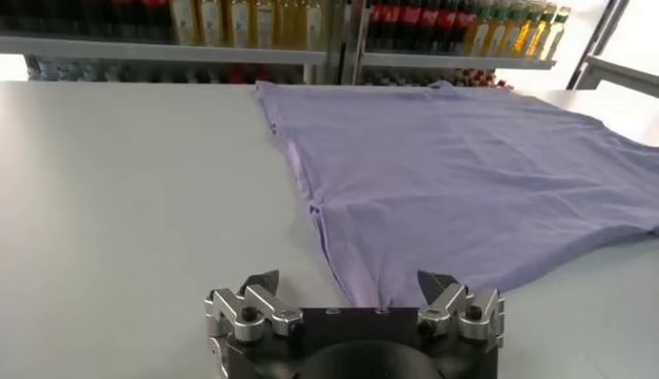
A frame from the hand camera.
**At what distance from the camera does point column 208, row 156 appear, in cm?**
35.8 centimetres

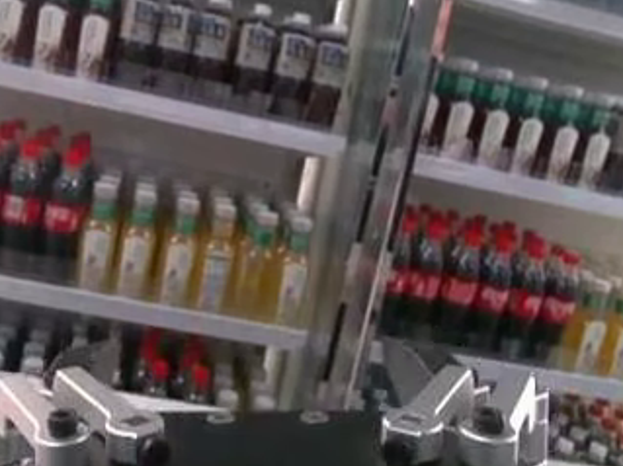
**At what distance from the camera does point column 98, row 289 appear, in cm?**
110.5 centimetres

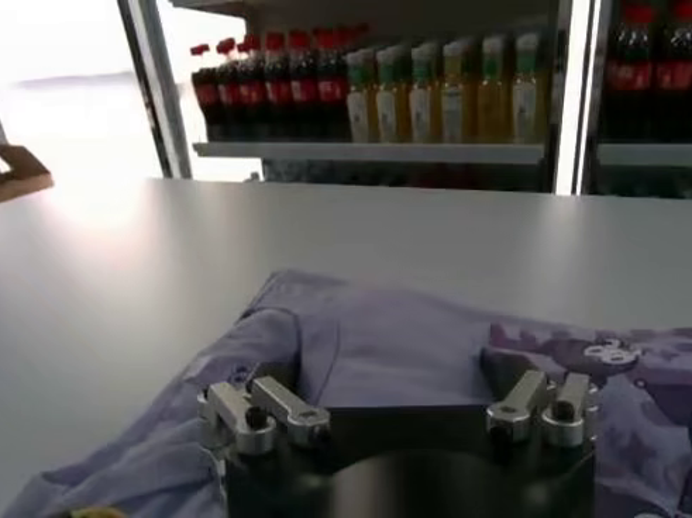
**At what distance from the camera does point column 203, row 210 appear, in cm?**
52.1 centimetres

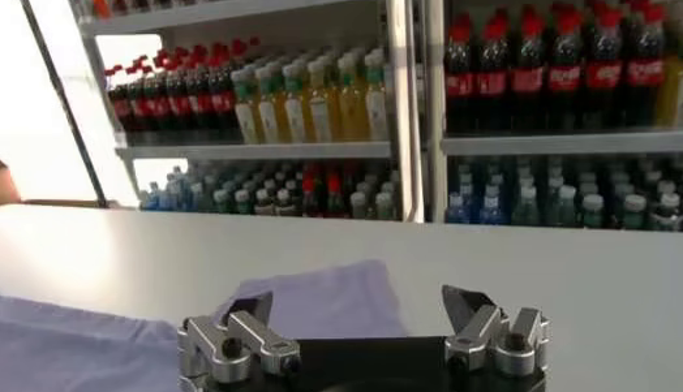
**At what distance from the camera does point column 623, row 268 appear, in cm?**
38.9 centimetres

